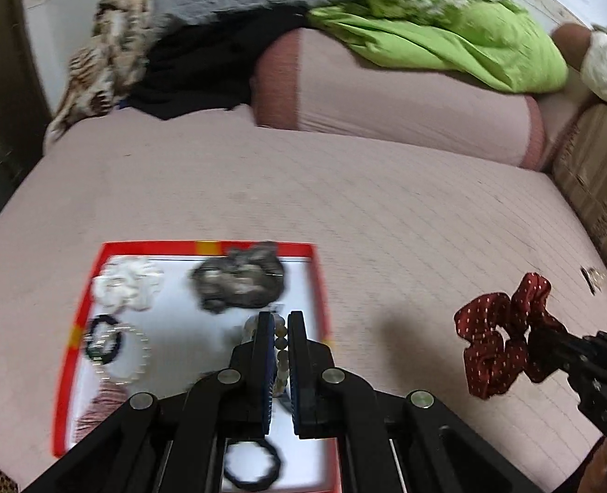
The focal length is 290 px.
| the white scrunchie at 126,286 camera depth | 0.238 meters. |
| range delta the pink bolster at 399,90 minus the red-rimmed white tray at 321,289 | 0.232 meters. |
| the green cloth at 446,39 depth value | 0.452 meters. |
| 3D dist the white scrunchie at 126,286 to the red-rimmed white tray at 321,289 | 0.199 meters. |
| the surface at 522,296 camera distance | 0.152 meters. |
